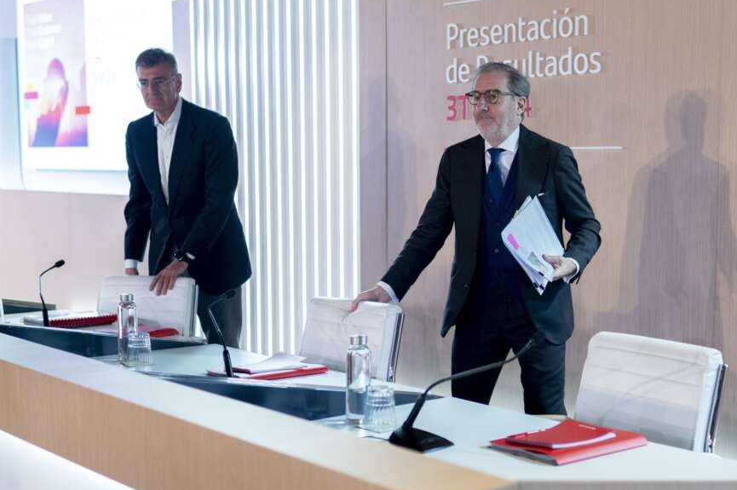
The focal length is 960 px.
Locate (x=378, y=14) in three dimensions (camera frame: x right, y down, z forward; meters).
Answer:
(0.05, -1.22, 5.09)

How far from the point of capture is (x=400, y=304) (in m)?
5.08

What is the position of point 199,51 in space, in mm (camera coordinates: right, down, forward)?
(-1131, -1297, 6435)

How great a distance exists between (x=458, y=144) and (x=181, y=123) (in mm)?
1597

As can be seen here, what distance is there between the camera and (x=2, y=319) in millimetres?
4035

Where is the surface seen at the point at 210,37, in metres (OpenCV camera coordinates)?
(-1.05, -1.37, 6.34)

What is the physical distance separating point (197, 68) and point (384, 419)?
4.54 m

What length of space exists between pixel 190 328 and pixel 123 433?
2.39 metres

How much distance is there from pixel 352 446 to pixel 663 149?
113 inches

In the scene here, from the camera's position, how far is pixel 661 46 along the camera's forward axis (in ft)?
13.0

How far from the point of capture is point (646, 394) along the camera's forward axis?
264 centimetres

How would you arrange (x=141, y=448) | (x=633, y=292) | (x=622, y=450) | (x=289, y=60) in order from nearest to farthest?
(x=141, y=448) < (x=622, y=450) < (x=633, y=292) < (x=289, y=60)

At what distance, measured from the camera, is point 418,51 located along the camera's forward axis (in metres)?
4.91

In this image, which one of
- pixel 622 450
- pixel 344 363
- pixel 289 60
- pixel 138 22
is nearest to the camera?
pixel 622 450

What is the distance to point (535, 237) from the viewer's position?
311 centimetres

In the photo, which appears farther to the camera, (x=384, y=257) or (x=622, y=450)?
(x=384, y=257)

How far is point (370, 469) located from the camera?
139 centimetres

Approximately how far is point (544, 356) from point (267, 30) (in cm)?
335

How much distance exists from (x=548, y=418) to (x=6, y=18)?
26.0ft

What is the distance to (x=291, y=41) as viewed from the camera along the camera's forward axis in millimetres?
5810

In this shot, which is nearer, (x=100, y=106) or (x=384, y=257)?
(x=384, y=257)

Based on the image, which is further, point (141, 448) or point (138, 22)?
point (138, 22)

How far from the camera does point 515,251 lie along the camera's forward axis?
10.2ft
